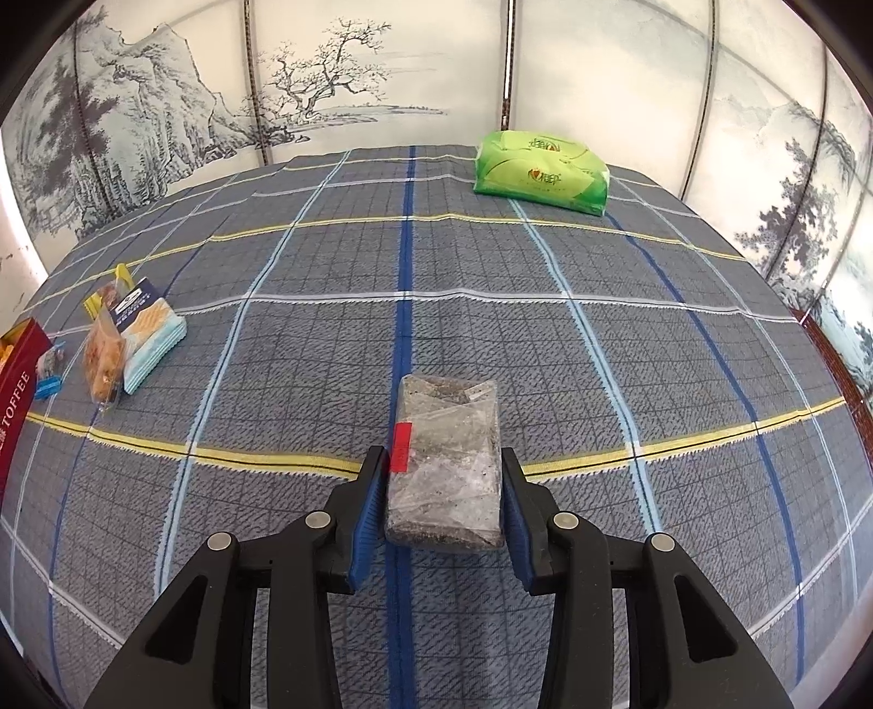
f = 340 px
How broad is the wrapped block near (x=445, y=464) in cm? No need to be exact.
3 centimeters
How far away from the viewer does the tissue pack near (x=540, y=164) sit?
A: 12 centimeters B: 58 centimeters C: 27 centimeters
C
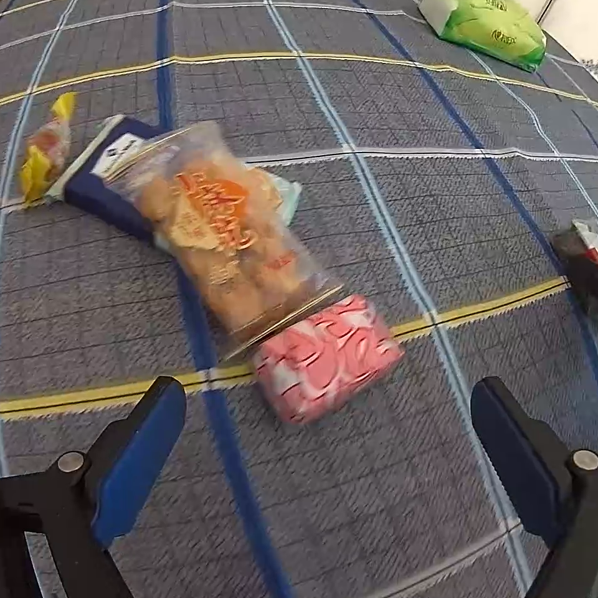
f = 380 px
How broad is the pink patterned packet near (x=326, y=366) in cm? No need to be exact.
3 centimeters
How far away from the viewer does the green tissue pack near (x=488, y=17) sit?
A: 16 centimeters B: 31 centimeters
B
